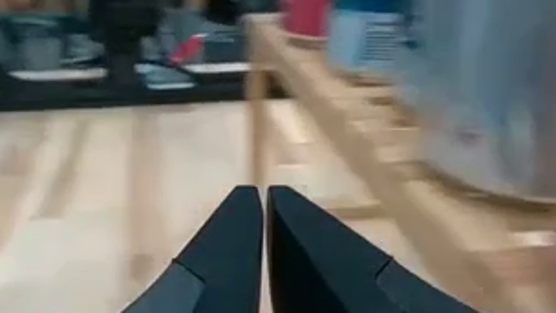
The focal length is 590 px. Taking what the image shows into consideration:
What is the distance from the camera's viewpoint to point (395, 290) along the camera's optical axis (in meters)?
0.071

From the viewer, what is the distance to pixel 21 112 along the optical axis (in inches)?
27.24

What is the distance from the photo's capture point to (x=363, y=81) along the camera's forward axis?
0.974 feet

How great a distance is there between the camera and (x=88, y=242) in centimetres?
43.9

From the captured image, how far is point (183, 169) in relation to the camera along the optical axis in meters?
0.555

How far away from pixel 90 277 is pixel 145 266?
0.124ft

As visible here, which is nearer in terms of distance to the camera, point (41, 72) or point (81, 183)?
point (81, 183)

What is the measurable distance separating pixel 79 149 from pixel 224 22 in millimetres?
196

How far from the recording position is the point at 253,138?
0.480m

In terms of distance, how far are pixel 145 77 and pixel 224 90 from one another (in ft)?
0.330

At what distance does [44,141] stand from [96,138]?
55 millimetres

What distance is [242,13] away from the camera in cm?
59.6

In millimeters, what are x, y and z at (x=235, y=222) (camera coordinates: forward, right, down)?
(88, -7, 9)

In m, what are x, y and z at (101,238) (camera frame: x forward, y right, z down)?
(0.445, -0.134, 0.062)

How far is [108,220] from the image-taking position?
470 millimetres

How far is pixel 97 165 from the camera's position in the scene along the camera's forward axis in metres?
0.558

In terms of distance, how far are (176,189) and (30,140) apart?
206mm

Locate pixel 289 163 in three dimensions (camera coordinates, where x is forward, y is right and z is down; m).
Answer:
(0.564, 0.009, 0.006)

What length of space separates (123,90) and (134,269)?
0.377m
